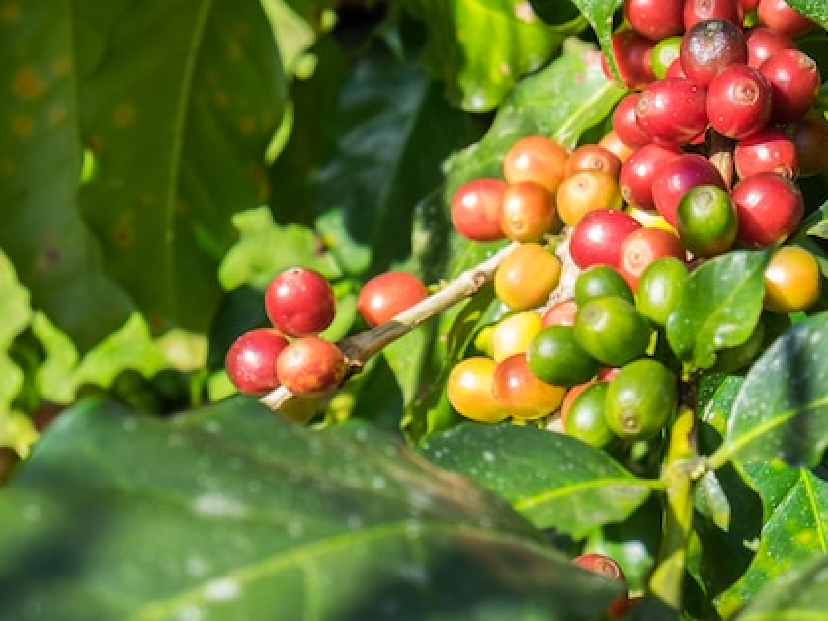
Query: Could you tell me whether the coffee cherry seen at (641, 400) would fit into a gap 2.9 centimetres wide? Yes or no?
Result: yes
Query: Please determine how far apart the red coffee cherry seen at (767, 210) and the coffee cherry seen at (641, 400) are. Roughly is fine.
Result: approximately 5 centimetres
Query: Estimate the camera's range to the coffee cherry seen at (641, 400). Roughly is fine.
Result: approximately 38 centimetres
